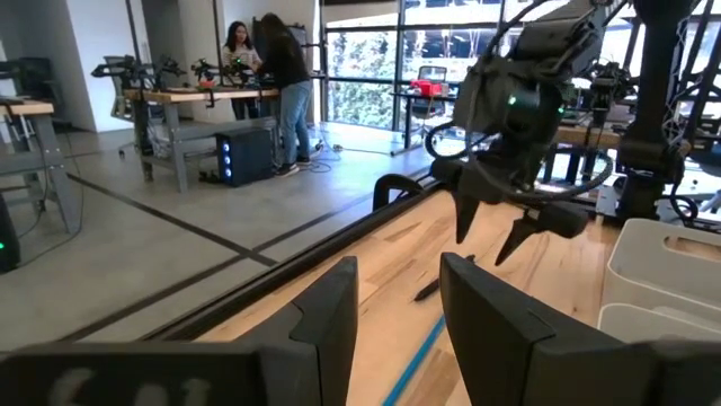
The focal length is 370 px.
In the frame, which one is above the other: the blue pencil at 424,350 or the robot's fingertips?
the robot's fingertips

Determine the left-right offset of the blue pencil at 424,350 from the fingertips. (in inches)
right: 1.8 inches

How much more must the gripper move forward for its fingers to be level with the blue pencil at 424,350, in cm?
18.1 centimeters

